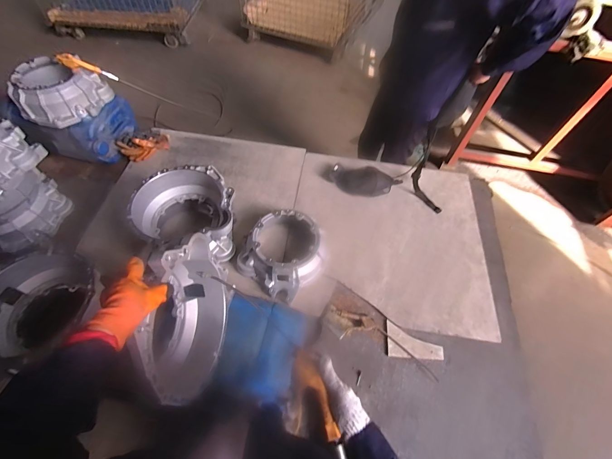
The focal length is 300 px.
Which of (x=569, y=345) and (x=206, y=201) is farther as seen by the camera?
(x=569, y=345)

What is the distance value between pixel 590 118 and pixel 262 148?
2.003 meters

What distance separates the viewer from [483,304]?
3.849 ft

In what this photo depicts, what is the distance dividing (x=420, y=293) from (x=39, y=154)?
1.591 metres

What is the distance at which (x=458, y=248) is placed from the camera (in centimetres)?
129.9

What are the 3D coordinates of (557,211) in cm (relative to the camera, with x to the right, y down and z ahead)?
(186.1, -13.2, 224.5)

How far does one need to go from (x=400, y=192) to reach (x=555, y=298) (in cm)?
131.6

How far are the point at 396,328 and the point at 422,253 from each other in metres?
0.346

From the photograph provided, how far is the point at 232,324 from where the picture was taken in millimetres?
862

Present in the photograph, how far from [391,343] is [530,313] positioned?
1471 mm

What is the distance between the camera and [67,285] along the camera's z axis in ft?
3.419

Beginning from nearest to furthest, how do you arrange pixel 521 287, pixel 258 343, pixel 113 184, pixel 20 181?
pixel 258 343
pixel 20 181
pixel 113 184
pixel 521 287

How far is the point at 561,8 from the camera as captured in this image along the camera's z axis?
81.3 centimetres

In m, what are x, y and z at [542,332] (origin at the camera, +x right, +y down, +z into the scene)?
(1.454, 0.635, 1.868)

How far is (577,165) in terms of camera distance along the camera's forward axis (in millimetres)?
2099

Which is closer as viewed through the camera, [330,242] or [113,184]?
[330,242]

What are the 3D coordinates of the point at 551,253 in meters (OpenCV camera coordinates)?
(1.581, 0.156, 1.952)

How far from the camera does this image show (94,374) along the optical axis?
0.431 m

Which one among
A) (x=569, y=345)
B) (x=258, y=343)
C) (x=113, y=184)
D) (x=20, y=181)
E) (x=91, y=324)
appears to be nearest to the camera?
(x=91, y=324)

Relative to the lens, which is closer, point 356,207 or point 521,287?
point 356,207

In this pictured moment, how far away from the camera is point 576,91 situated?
2103 mm

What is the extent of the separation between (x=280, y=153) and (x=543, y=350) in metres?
1.926

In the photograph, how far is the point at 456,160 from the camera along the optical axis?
2164 mm
